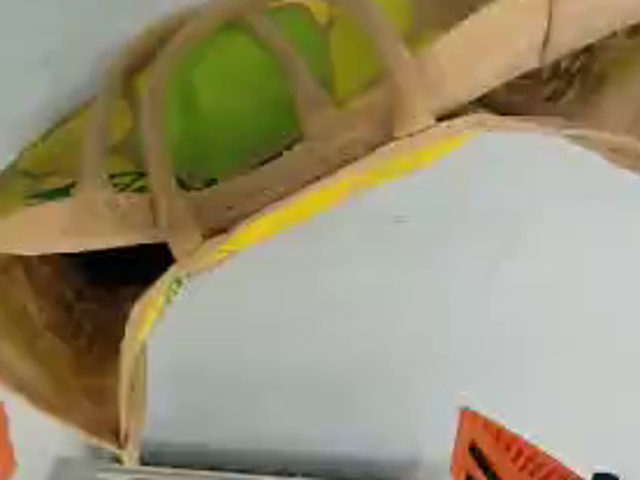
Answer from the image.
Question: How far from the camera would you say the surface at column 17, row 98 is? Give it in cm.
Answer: 52.8 centimeters

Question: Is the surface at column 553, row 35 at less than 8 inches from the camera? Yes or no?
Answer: no

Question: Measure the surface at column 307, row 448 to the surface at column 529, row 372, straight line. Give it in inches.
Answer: 12.1 inches

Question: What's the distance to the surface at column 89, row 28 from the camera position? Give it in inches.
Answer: 20.3 inches

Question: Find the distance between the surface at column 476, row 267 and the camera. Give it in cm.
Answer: 68.0 centimeters

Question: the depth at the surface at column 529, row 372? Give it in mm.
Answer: 754 millimeters

